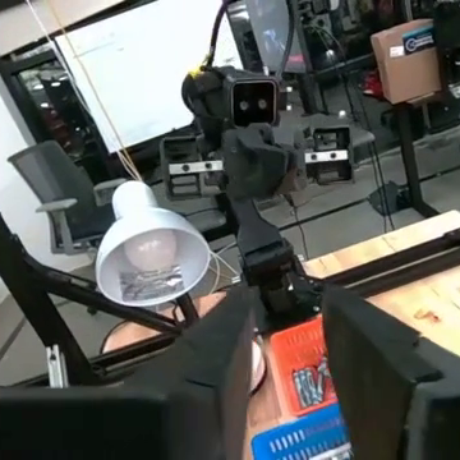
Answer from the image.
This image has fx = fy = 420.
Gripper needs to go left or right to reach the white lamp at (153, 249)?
Left.
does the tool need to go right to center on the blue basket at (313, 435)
Yes.
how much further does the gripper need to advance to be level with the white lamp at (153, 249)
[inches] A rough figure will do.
14 inches.
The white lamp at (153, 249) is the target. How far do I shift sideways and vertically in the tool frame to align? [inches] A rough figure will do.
Left: 5 inches / down: 5 inches.
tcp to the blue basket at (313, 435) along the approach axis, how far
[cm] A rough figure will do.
25 centimetres.
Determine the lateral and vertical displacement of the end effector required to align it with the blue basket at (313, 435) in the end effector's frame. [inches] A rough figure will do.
Right: 2 inches / down: 12 inches.
